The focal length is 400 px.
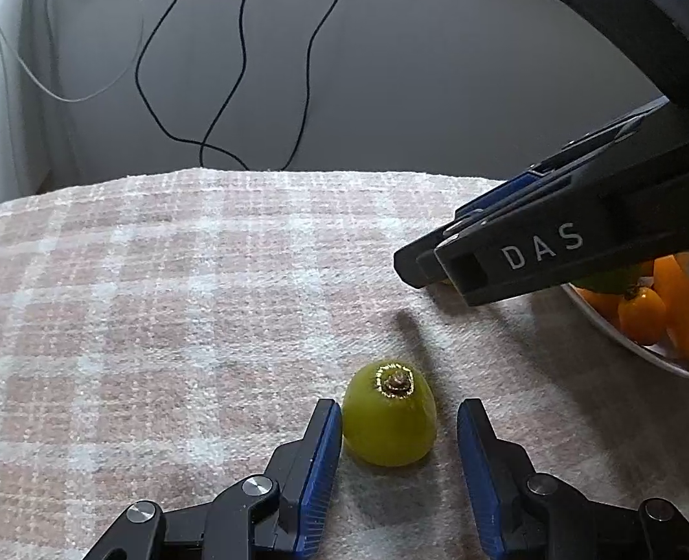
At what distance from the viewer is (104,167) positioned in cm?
45.8

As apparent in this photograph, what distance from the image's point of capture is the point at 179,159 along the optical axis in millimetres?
473

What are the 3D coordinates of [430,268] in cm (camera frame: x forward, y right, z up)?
(15.0, 3.3, 0.5)

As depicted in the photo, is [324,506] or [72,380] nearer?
[324,506]

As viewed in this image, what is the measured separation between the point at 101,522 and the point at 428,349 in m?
0.143

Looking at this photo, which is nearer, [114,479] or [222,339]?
[114,479]

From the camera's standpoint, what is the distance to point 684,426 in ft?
0.461

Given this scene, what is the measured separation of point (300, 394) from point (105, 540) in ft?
0.295

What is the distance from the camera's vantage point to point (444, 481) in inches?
4.78

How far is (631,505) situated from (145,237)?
0.846ft

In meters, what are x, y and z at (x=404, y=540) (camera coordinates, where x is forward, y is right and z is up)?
(0.106, 0.017, -0.082)

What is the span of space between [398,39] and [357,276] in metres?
0.396

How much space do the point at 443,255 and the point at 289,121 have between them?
1.495ft

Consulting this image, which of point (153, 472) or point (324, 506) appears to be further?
point (153, 472)

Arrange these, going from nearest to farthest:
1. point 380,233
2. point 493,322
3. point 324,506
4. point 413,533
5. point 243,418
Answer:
point 324,506 → point 413,533 → point 243,418 → point 493,322 → point 380,233

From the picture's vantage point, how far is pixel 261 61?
415 mm

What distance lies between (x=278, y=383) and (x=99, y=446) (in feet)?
0.238

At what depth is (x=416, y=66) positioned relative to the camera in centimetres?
46.8

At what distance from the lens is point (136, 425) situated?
121mm

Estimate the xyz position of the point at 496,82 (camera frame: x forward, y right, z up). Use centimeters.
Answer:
(49.8, 21.1, 29.2)

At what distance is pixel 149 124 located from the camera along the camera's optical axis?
42.9cm

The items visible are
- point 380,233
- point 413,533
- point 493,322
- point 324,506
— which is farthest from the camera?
point 380,233

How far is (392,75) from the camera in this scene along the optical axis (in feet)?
1.553
